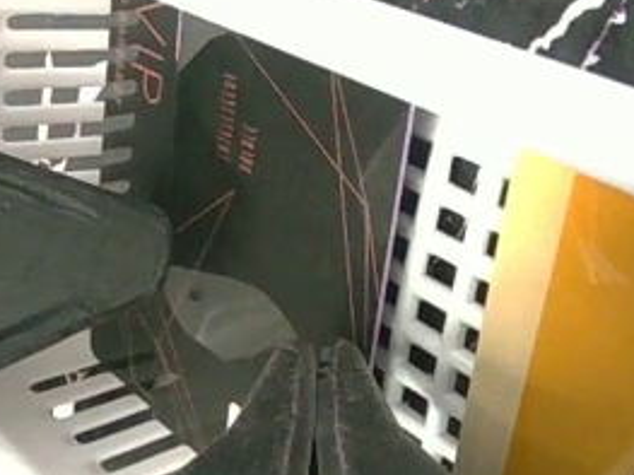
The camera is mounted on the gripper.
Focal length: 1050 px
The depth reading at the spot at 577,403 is 5.2 inches.
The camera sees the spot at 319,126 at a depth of 6.3 inches.
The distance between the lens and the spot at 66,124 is 7.6 inches.
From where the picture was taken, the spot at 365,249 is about 6.3 inches away.
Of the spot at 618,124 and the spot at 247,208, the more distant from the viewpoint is the spot at 247,208.
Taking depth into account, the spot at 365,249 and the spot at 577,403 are 1.7 inches apart.
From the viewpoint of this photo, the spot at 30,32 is 7.1 inches away.
